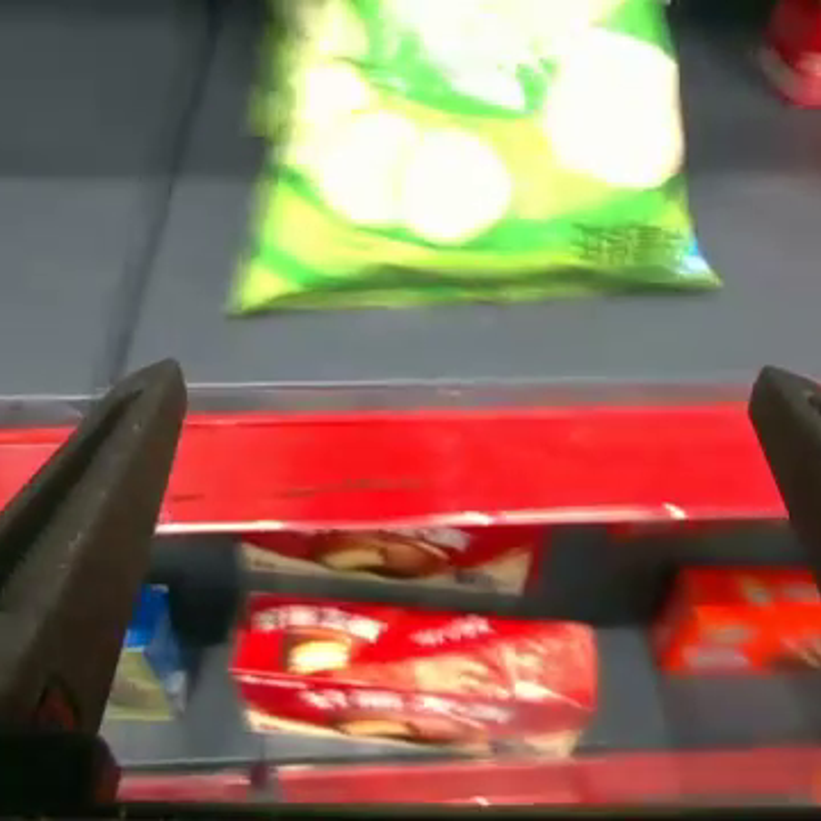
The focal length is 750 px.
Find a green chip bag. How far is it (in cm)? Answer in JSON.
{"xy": [466, 117], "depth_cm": 23.6}
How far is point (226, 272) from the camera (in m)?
0.28
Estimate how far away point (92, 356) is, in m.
0.25
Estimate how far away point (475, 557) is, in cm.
61.6
